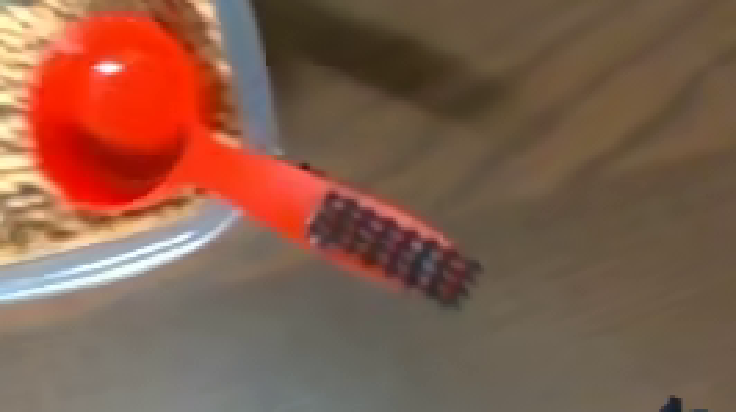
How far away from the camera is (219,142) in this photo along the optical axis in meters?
0.282

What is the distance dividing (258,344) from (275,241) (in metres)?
0.041

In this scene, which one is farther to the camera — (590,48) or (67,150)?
(590,48)

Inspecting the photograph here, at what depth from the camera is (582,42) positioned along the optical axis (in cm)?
35.0

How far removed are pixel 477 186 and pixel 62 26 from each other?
0.165 m

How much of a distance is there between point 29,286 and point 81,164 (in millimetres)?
47

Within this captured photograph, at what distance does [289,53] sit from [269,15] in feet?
0.057

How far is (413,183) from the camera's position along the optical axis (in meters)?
0.352

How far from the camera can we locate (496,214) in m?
0.351

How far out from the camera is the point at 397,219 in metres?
0.274

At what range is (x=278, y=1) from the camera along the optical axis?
0.354m

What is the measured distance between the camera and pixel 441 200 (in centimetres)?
35.2

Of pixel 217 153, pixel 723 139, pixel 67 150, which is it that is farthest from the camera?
pixel 723 139

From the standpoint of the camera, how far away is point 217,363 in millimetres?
355

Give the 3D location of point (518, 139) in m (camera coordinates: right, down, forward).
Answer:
(0.053, -0.025, 0.351)

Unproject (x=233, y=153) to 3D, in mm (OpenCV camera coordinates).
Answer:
(-42, -17, 280)

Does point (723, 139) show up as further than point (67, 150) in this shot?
Yes

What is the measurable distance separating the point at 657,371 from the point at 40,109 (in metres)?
0.239

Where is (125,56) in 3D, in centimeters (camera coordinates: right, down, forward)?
(-8.3, -5.1, 29.9)

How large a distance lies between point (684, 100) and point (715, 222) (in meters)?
0.044

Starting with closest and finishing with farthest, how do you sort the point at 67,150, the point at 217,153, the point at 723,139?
the point at 217,153 → the point at 67,150 → the point at 723,139

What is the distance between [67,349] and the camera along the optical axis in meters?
0.358

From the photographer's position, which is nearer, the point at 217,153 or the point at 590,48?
the point at 217,153
